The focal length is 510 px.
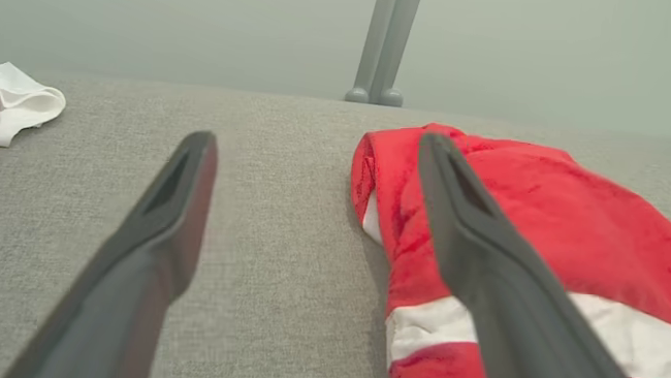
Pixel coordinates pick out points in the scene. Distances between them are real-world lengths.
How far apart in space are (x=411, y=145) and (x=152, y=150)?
17.7 centimetres

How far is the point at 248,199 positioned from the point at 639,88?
942 millimetres

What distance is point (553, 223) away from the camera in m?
0.266

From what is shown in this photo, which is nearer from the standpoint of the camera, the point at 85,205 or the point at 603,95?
the point at 85,205

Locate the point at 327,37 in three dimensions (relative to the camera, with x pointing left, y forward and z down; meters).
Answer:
(0.012, 0.774, -0.237)

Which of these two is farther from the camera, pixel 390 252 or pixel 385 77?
pixel 385 77

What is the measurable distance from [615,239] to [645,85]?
862 millimetres

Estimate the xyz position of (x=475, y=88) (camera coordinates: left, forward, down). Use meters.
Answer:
(-0.248, 0.903, -0.180)

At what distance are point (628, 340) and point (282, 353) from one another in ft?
0.528

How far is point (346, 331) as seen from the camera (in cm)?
26.2

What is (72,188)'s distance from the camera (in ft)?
0.961

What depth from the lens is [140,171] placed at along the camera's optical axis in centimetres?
31.9

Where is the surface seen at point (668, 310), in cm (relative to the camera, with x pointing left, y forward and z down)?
(-17.7, 28.9, 6.4)

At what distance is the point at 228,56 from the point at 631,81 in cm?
75.6

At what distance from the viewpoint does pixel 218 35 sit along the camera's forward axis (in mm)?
732

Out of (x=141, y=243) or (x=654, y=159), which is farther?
(x=654, y=159)

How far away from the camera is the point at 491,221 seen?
8.5 cm

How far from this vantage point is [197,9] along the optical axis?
0.701 m

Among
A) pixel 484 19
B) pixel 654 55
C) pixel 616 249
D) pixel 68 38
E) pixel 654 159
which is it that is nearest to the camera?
pixel 616 249

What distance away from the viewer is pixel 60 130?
33.7cm

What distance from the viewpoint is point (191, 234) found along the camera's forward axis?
3.32 inches

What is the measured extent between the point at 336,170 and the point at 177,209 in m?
0.290

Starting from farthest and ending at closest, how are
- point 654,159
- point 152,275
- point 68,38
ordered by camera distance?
point 68,38
point 654,159
point 152,275
